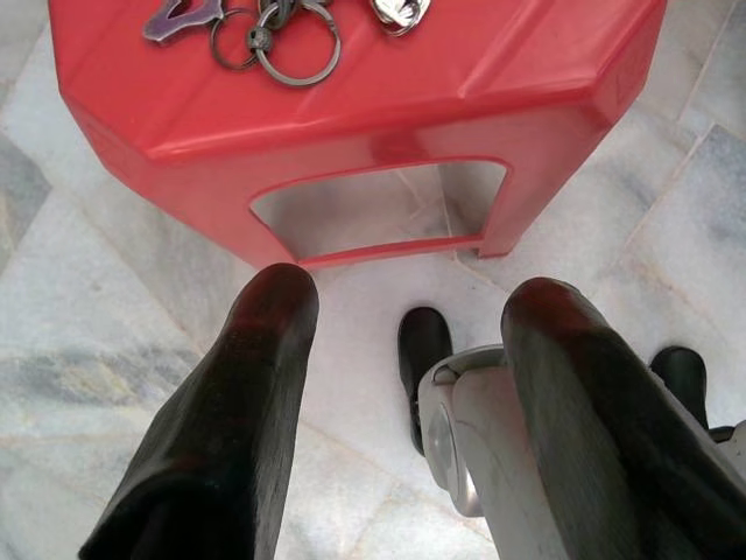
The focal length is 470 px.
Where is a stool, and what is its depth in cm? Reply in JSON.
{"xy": [519, 84], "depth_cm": 19.7}
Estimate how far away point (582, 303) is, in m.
0.093
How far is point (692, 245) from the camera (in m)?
0.622
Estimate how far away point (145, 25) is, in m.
0.203
